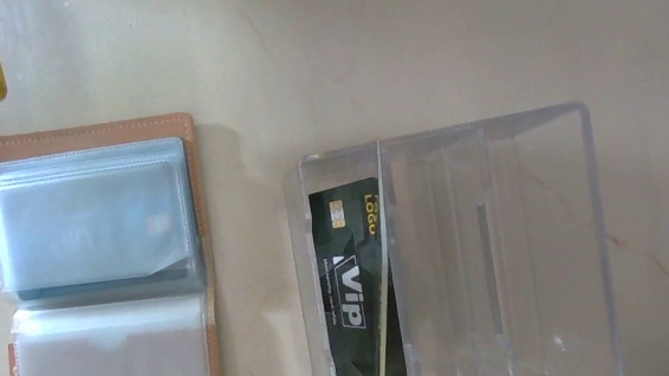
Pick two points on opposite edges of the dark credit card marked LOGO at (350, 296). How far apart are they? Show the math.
True size ~ 2.9 cm
Opposite edges: (344, 257), (355, 328)
Apparent size = sqrt((355 - 344)**2 + (328 - 257)**2) = 72 px
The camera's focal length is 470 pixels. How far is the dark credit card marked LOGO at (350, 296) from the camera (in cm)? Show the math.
Distance = focal length * true size / apparent size = 470 * 2.9 / 72 = 18.9 cm
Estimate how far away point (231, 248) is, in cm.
22.2
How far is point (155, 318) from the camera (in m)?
0.22
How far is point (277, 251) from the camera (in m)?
0.22
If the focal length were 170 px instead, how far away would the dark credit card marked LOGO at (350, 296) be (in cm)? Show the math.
Distance = focal length * true size / apparent size = 170 * 2.9 / 72 = 6.8 cm
